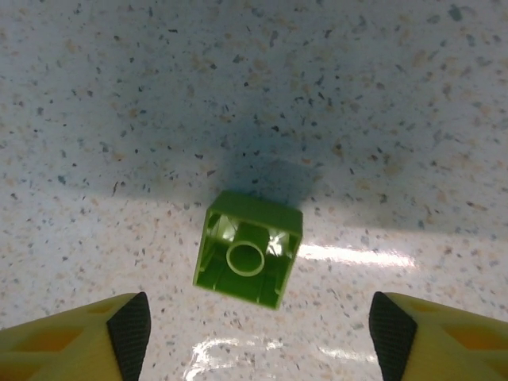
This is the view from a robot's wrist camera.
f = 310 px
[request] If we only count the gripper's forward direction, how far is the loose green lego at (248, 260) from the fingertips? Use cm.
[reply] 2 centimeters.
